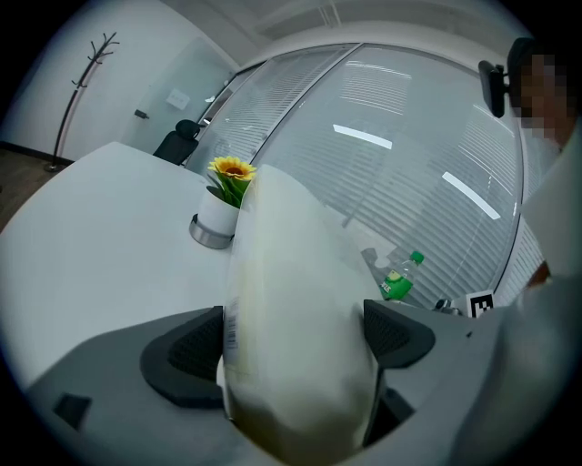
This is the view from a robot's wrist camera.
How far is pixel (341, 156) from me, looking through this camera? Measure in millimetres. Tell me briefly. Pixel (341, 156) appears at a camera distance of 436 mm.
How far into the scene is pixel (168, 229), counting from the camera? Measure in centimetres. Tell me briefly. Relative to the camera, pixel (168, 229) sits at a depth of 20.4 cm.
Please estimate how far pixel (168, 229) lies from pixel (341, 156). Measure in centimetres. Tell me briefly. Going straight from pixel (168, 229) to pixel (341, 156) covers 54.0 cm.
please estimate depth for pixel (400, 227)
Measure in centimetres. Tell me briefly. Along the camera's viewing axis, pixel (400, 227) is 33.6 cm out.
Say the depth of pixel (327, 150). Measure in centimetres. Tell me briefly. In camera coordinates, pixel (327, 150) has a depth of 46.0 cm.
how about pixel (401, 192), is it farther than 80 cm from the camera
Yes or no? no
